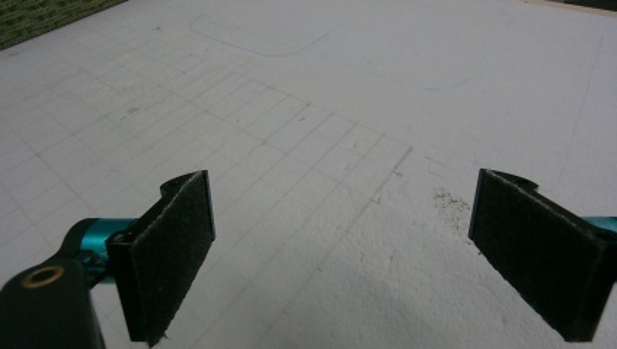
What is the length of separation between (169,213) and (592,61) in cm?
31.9

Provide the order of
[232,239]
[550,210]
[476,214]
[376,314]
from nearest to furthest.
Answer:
[550,210]
[476,214]
[376,314]
[232,239]

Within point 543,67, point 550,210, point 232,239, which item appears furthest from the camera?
point 543,67

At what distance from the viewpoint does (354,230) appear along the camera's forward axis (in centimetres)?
15.6

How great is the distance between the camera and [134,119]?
0.23 m

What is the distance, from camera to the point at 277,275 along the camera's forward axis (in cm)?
14.3

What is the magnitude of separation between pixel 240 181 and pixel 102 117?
131mm

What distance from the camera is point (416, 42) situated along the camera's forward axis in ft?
0.91

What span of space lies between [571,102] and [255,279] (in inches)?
9.21

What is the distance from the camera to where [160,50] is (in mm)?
296

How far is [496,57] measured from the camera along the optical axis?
0.835 feet

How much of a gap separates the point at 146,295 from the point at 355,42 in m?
0.27

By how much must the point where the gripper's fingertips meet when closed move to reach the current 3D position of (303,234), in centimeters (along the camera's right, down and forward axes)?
(-1.1, 2.3, 4.4)

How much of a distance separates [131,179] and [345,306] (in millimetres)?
142

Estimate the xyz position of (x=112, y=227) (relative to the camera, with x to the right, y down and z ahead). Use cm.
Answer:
(-4.6, 1.3, 7.4)

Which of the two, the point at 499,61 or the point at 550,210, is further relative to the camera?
the point at 499,61

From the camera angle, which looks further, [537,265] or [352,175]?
[352,175]

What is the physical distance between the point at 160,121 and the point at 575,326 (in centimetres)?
23.5

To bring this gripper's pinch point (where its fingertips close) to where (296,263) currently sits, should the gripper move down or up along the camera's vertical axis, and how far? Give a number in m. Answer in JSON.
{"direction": "down", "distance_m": 0.035}

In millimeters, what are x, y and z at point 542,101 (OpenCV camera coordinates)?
(160, -50, 214)

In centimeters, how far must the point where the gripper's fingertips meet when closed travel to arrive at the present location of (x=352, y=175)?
6.9

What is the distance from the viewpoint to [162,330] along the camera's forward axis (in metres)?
0.07

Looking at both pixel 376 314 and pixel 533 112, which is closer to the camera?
pixel 376 314

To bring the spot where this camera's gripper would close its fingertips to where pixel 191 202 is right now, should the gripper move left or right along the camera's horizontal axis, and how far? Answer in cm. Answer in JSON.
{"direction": "left", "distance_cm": 4.1}

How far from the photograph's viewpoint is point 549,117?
20.3 centimetres

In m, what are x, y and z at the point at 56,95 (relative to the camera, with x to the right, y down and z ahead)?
(-0.204, -0.064, 0.254)

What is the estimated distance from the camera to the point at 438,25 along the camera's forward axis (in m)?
0.30
